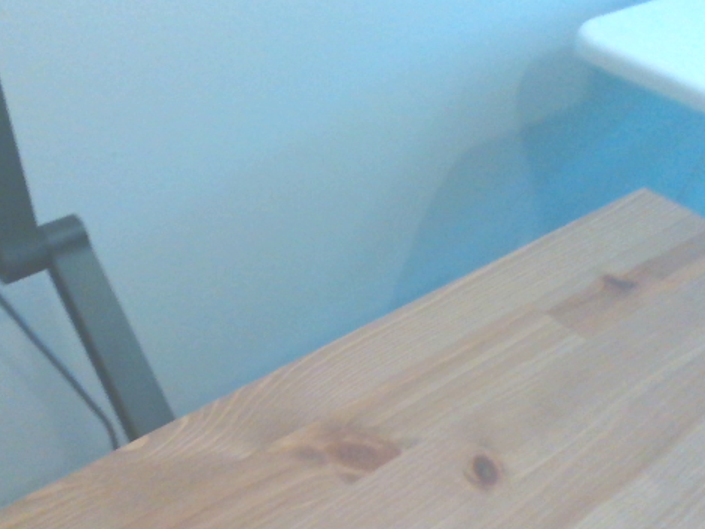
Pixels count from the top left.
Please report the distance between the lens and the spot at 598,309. 59.4 centimetres
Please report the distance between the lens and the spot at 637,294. 61.3 centimetres
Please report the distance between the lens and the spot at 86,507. 42.5 centimetres
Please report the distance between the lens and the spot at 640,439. 49.9 centimetres
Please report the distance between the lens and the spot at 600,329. 57.7 centimetres
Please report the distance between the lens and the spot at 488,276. 61.5 centimetres
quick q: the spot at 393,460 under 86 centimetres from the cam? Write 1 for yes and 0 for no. 1
